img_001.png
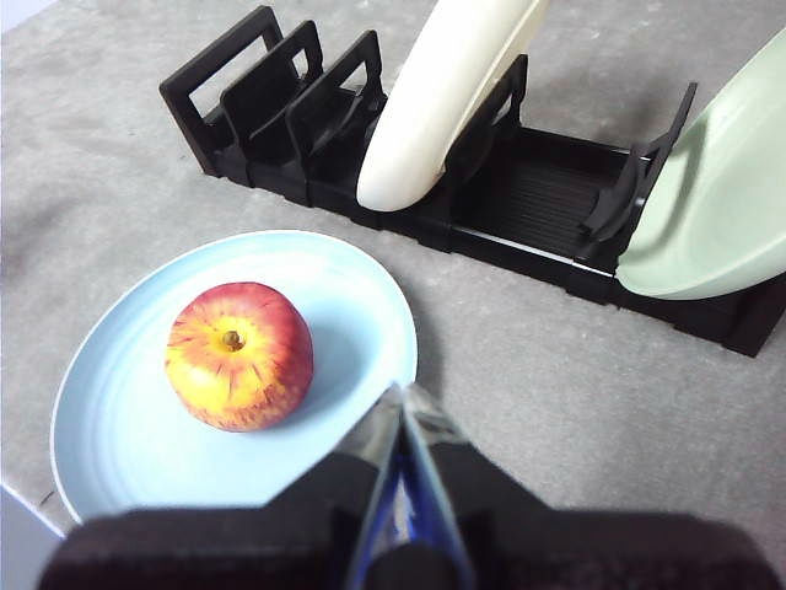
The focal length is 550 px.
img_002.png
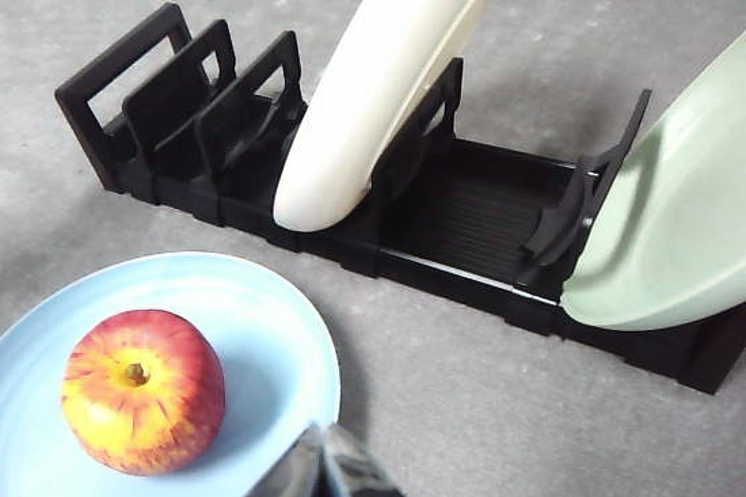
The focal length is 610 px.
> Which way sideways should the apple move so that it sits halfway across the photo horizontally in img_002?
right
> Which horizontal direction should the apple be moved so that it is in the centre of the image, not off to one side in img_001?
right
